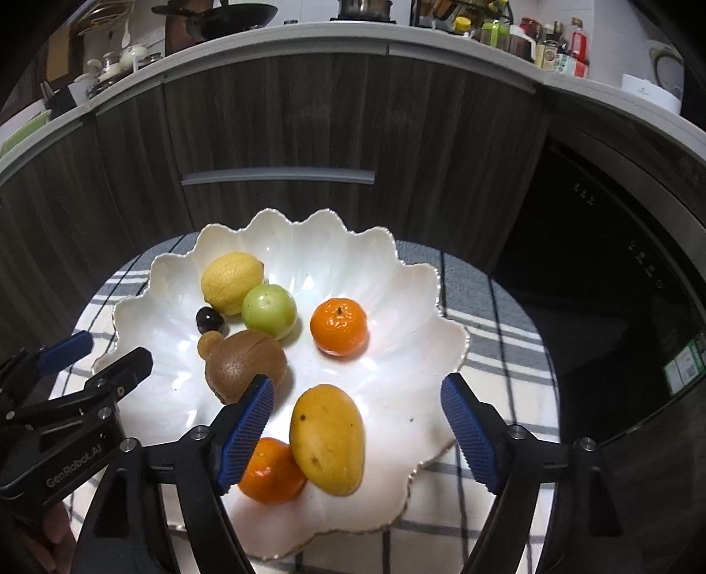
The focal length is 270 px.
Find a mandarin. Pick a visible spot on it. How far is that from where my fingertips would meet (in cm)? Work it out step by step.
Where the fingertips would meet: pixel (359, 379), depth ≈ 12.9 cm
Mandarin: pixel (339, 326), depth ≈ 20.7 cm
Ahead = object depth - fingertip depth = 20.7 - 12.9 = 7.8 cm
Right of the fingertips ≈ -1.5 cm
Down from the fingertips ≈ -2.0 cm
Total distance = √(ahead² + right² + down²) = √(7.8² + (-1.5)² + (-2.0)²) = 8.2 cm
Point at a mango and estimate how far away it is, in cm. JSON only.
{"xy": [328, 444], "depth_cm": 13.8}
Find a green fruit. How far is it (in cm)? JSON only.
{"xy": [269, 308], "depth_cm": 20.5}
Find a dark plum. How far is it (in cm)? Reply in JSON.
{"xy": [208, 319], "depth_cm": 21.5}
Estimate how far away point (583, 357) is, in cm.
72.4
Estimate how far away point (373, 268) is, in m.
0.248
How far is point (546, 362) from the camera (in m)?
0.237
